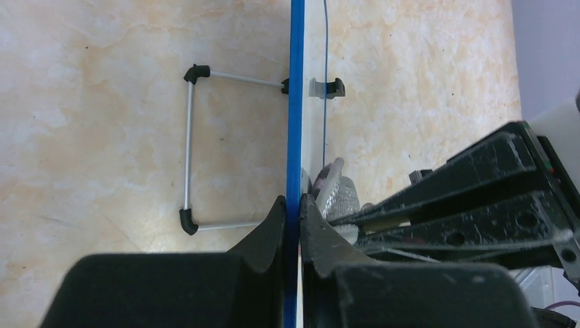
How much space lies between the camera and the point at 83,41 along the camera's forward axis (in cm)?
23.5

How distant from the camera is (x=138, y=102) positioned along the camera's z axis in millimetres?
257

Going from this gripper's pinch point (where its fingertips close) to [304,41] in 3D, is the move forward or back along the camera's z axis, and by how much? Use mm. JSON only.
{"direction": "back", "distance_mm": 22}

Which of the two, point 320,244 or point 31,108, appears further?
point 31,108

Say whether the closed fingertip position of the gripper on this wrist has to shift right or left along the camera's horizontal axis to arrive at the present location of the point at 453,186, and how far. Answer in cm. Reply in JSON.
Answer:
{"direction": "right", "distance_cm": 8.7}

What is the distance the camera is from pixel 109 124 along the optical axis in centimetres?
24.6

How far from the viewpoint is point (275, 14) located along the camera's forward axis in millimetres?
322

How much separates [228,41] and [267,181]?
0.150 meters

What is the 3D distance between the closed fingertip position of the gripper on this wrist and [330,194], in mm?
30

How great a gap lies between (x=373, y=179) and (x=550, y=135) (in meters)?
0.265

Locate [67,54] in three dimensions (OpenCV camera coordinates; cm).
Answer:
(-17.9, -8.6, 23.0)

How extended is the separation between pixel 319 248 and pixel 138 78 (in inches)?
9.67

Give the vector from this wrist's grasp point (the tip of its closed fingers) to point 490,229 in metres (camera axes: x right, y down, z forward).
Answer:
(0.097, 0.013, -0.005)

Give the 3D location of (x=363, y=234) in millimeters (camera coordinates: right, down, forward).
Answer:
(42, 43, 180)

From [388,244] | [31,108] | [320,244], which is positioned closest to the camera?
[320,244]

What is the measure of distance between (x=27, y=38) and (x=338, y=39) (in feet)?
0.983

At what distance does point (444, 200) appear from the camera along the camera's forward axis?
16.3 centimetres

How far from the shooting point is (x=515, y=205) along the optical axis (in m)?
0.138

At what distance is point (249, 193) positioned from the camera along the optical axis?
12.36 inches

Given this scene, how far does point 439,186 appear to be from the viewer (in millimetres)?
165

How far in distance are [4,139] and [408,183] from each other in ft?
1.479

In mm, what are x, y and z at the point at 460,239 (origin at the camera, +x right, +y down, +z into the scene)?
(88, 40, 155)

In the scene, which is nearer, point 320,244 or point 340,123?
point 320,244

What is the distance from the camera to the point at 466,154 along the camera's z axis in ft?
0.521

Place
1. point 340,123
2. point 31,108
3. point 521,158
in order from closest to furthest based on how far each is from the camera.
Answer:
1. point 521,158
2. point 31,108
3. point 340,123

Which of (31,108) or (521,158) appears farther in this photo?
(31,108)

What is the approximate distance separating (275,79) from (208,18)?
8.9 centimetres
